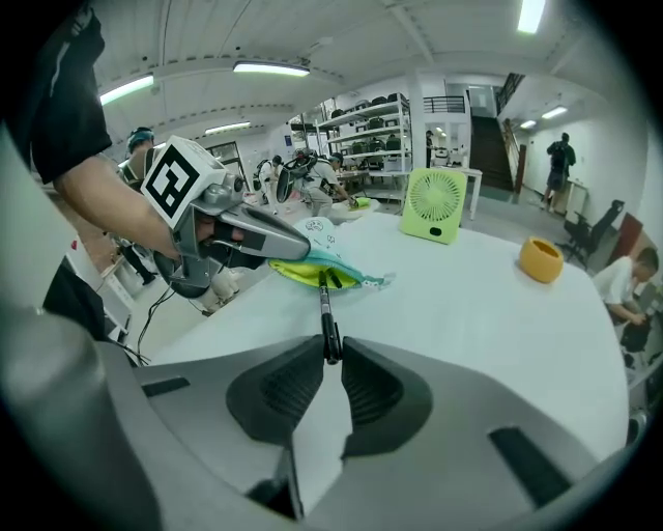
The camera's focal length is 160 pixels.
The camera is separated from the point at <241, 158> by 4.5 m.
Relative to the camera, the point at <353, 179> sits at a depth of 2.8 m.
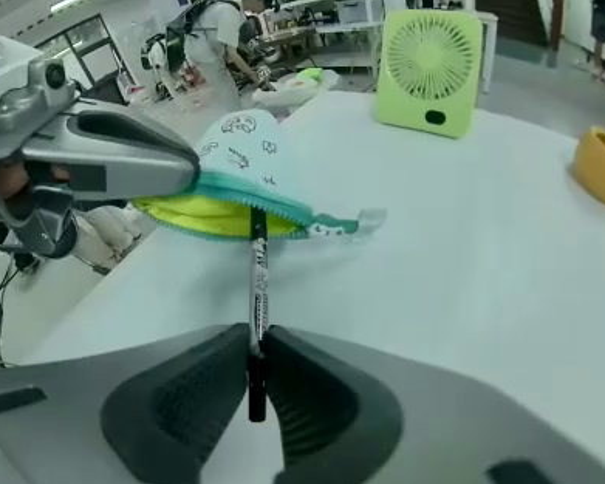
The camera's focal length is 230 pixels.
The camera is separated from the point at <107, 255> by 1.2 m.
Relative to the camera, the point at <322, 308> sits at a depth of 0.2 m.
